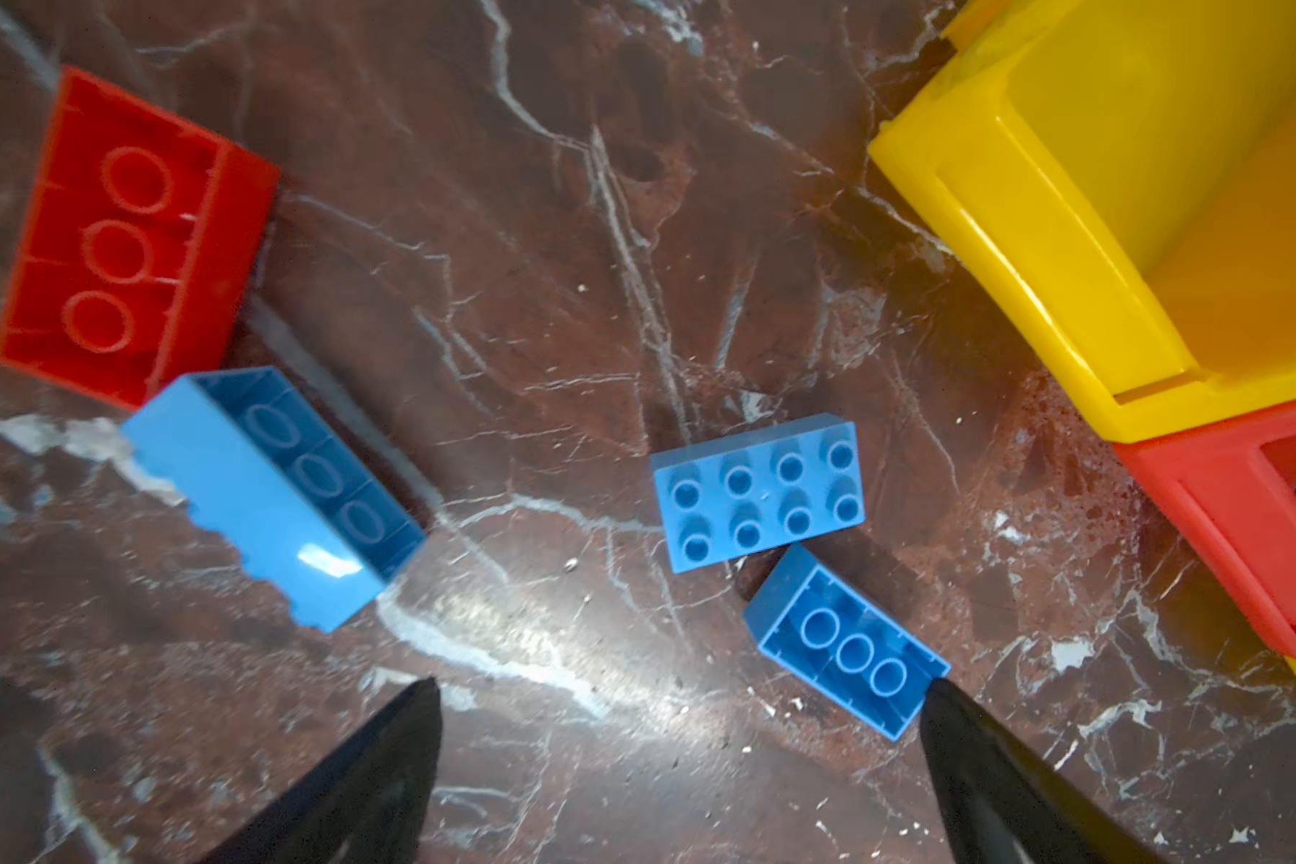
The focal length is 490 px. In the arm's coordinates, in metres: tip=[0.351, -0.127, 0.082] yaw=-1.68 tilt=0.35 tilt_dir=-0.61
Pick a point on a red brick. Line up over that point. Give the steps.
Red brick: at (130, 241)
Where the gripper would land: (635, 555)
Offset right in the picture: about -0.119 m
Offset up in the picture: about 0.090 m
Picture right, in the arm's axes = (cos(yaw), sin(yaw)) = (cos(-1.68), sin(-1.68)) = (-0.109, -0.994)
Picture up, in the arm's axes = (-sin(yaw), cos(yaw)) = (0.994, -0.109)
Move = offset right * picture right + offset up * picture up = -0.119 * (-0.109, -0.994) + 0.090 * (0.994, -0.109) = (0.102, 0.108) m
Target = tip + move = (0.351, -0.127) + (0.102, 0.108) = (0.453, -0.019) m
Length of the move = sqrt(0.102^2 + 0.108^2) = 0.149 m
Lined up before moving (within 0.02 m)? 0.149 >= 0.02, so no
